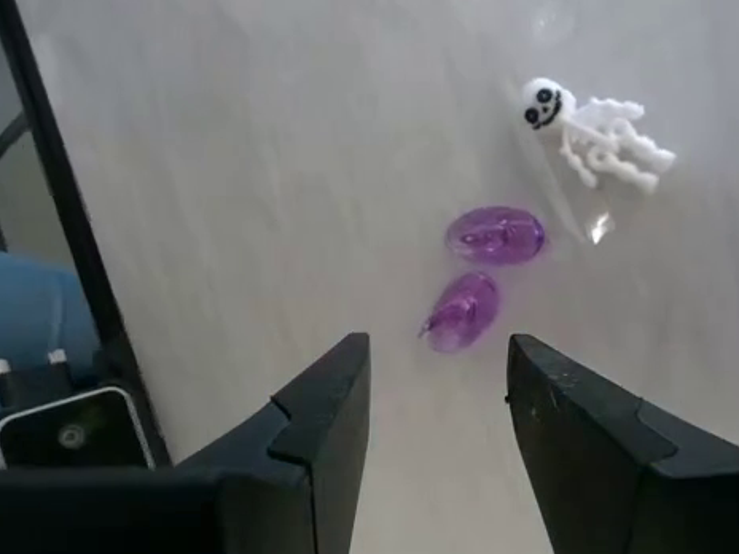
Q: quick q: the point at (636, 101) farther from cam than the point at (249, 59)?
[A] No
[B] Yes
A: A
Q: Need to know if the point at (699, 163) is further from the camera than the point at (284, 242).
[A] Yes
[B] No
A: B
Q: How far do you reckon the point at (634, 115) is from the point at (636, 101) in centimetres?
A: 0.5 centimetres
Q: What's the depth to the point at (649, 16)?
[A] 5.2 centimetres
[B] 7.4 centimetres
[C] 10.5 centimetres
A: C
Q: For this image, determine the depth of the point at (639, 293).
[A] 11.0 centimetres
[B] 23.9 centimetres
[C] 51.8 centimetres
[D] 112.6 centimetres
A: A
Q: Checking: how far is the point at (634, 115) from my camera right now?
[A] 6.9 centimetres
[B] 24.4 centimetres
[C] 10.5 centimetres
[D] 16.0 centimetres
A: C
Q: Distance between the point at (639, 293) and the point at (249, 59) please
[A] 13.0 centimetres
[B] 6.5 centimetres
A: A
